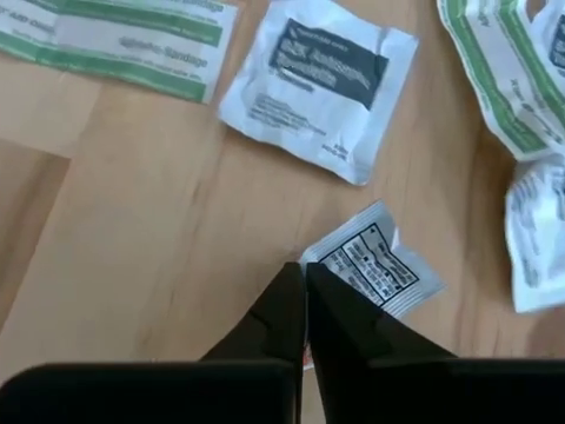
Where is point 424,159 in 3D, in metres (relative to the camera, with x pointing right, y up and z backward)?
(0.051, 0.019, -0.139)

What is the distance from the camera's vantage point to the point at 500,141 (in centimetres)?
14.5

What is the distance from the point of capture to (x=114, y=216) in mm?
120

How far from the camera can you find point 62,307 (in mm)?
113

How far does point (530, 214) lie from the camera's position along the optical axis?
0.426ft

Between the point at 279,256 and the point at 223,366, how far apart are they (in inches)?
3.57

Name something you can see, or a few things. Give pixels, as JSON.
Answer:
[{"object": "small grey sachet", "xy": [377, 265]}]

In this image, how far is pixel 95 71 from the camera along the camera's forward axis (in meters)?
0.125

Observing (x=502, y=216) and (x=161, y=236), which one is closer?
(x=161, y=236)

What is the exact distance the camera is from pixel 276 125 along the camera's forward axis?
0.422 feet

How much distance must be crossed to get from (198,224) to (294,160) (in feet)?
0.128

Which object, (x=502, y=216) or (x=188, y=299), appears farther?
(x=502, y=216)

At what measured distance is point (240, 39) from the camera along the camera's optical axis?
0.440 feet

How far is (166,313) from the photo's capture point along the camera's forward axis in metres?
0.117

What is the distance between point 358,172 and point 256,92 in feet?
0.146

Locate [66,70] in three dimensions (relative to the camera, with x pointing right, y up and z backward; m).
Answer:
(-0.073, 0.048, -0.125)

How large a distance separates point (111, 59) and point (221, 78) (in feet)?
0.123
